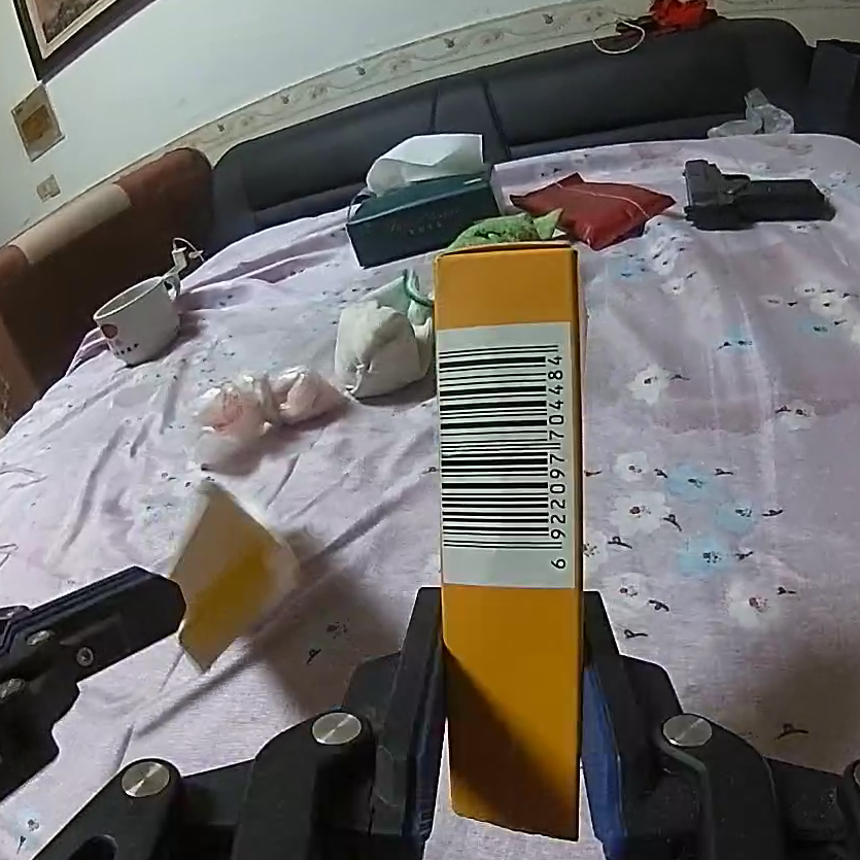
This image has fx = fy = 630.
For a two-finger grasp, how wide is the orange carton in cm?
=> Approximately 2 cm.
